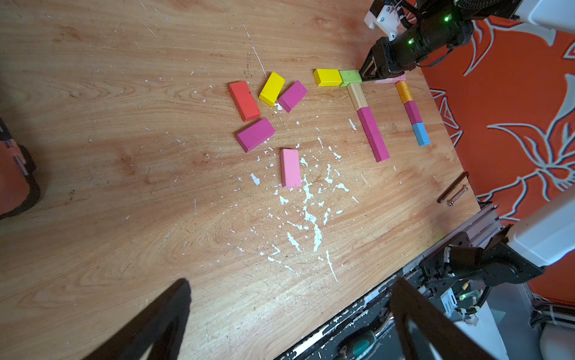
From the wrist cam's viewpoint, getting the tool on the red block at pixel (240, 93) means going up.
From the fingertips, the distance to the magenta rectangular block at pixel (260, 131) comes to 0.26 meters.
Moving straight along its axis, the tool tip reaches the level of the red block at pixel (240, 93) after 0.29 meters.
Horizontally, the red block at pixel (240, 93) is offset from the gripper to the left.
